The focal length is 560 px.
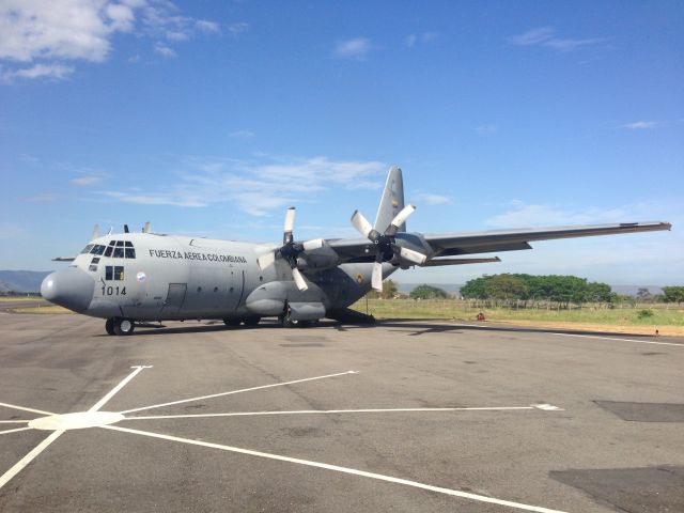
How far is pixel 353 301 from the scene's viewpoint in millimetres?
37094

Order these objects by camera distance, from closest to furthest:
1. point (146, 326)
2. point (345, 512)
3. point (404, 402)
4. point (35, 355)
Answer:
point (345, 512) → point (404, 402) → point (35, 355) → point (146, 326)

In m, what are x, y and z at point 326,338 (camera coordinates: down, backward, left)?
(3.62, -24.88, 0.69)

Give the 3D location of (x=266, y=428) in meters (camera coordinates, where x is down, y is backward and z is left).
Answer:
(2.56, -8.38, 1.12)

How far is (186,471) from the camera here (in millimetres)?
6266

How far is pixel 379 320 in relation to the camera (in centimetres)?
4275

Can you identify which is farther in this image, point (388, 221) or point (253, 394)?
point (388, 221)

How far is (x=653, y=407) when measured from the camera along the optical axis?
33.7 ft

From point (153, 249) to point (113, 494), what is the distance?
70.5 ft

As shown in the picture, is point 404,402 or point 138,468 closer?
point 138,468

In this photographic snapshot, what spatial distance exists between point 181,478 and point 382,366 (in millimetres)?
9961

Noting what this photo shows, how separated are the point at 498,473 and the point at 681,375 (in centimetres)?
1077

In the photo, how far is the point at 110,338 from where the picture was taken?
24.0 m

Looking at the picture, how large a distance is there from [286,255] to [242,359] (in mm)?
15074

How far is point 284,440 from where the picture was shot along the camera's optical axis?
302 inches

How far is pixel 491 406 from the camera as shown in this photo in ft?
33.4

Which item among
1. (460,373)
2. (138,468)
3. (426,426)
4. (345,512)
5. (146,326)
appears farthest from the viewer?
(146,326)

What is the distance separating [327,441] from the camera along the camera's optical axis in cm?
762

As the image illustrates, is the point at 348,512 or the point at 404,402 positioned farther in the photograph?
the point at 404,402

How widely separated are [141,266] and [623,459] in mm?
22184

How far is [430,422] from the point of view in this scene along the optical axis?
8867 millimetres

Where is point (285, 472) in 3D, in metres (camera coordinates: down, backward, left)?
(2.43, -6.29, 0.63)

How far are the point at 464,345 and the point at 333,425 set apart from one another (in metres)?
13.9
